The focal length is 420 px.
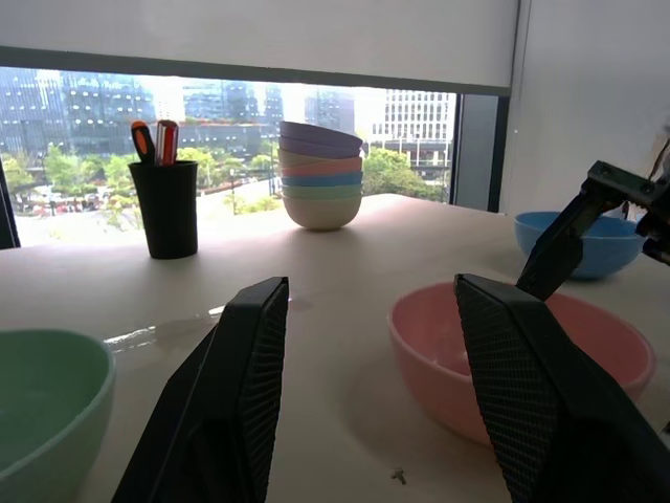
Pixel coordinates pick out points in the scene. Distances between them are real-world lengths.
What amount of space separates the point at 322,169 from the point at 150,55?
37.2cm

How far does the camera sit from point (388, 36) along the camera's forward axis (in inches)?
36.47

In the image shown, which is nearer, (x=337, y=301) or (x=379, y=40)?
(x=337, y=301)

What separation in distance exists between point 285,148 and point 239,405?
57.6cm

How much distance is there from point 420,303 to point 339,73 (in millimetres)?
737

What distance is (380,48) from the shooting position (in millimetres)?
924

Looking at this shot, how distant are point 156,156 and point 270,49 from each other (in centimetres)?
41.0

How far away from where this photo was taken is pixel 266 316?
0.254 ft

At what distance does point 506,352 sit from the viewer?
0.244ft

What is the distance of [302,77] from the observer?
33.88 inches

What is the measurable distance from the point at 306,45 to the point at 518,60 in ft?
2.224

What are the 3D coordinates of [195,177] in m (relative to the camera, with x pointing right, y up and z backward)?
(-0.178, 0.092, -0.523)

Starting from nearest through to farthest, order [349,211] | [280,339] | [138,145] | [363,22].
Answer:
1. [280,339]
2. [138,145]
3. [349,211]
4. [363,22]

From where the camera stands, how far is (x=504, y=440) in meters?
0.077

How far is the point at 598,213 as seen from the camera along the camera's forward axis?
25.3 centimetres

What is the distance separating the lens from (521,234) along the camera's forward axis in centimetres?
48.4

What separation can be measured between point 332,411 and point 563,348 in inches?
7.90

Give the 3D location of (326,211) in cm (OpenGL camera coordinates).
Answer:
(-1.7, 6.1, -63.6)

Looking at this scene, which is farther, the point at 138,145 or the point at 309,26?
the point at 309,26

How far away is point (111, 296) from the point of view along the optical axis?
1.407 ft

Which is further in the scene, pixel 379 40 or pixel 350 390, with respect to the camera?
pixel 379 40

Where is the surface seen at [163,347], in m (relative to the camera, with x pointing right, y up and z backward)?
(-0.136, -0.075, -0.326)

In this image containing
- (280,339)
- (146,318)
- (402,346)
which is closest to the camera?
(280,339)
